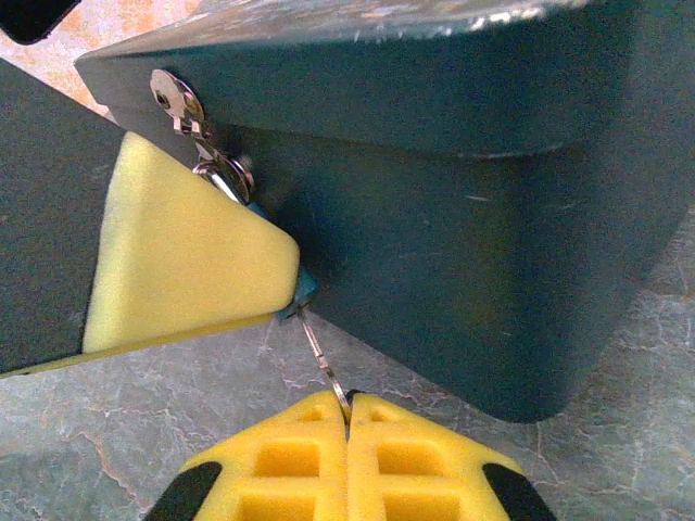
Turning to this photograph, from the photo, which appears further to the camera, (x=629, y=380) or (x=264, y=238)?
(x=629, y=380)

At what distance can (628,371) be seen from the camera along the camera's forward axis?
0.120 metres

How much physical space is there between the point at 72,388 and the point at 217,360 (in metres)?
0.124

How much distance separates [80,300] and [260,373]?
0.438ft

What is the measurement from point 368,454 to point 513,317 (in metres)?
0.032

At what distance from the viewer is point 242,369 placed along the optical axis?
19.7 cm

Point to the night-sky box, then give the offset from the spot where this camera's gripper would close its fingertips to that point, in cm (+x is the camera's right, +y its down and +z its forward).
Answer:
[467, 217], offset (1.6, -4.1, -3.3)

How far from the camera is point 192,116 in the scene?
0.095m

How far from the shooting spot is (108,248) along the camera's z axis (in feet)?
0.218

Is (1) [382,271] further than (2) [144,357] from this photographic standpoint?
No

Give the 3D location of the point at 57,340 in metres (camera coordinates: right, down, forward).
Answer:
(-0.044, 0.012, 0.063)

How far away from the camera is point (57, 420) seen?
253 mm

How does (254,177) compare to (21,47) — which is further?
(21,47)

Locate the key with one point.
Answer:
(323, 364)

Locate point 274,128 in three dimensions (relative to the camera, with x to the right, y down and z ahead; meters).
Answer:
(-0.014, -0.023, 0.076)

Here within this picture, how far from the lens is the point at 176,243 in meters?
0.072

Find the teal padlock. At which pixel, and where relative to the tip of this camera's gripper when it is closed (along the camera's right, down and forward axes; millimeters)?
[305,287], offset (-10, -29, -2)

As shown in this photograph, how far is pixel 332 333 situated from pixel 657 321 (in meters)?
0.114

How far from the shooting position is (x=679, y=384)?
0.113 meters

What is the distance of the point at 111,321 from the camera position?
0.215 ft
